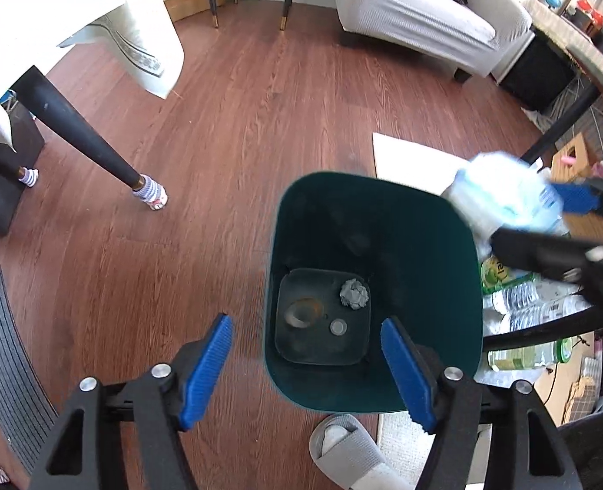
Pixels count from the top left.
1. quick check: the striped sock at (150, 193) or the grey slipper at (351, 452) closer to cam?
The grey slipper.
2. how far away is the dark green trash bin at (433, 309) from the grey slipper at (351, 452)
~292 millimetres.
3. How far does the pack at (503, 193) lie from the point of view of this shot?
~101 millimetres.
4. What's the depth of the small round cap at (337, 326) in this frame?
~470 millimetres.
